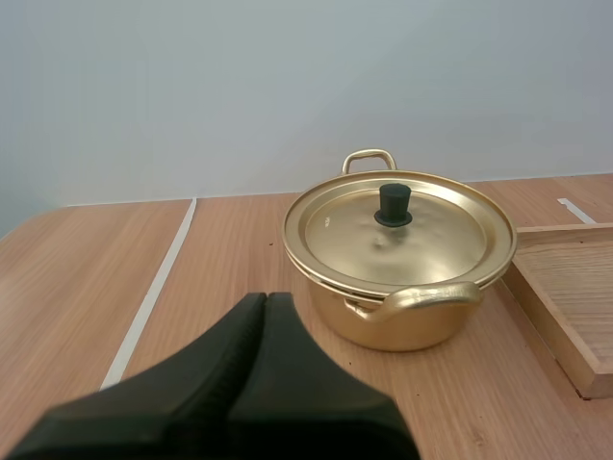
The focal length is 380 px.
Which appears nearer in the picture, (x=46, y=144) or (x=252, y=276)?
(x=252, y=276)

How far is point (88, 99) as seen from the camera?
0.438 m

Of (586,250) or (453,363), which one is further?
(586,250)

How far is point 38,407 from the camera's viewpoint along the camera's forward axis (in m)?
0.253

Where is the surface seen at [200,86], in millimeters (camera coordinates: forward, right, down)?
(428, -121, -165)

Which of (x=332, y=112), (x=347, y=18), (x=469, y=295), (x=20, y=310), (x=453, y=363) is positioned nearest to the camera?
(x=469, y=295)

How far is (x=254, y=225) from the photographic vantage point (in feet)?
1.434

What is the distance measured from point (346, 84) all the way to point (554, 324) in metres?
0.315

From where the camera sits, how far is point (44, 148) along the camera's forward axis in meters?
0.473

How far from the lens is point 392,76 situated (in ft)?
1.380

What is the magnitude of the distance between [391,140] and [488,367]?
0.294 metres

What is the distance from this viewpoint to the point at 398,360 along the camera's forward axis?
10.51 inches

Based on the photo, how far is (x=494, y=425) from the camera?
0.729 feet

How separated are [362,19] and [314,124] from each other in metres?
0.124

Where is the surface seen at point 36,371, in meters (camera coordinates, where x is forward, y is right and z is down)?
(0.279, -0.201, 0.106)

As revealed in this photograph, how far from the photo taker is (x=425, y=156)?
475 mm

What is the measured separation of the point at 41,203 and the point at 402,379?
525 mm

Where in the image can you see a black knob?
(394, 203)
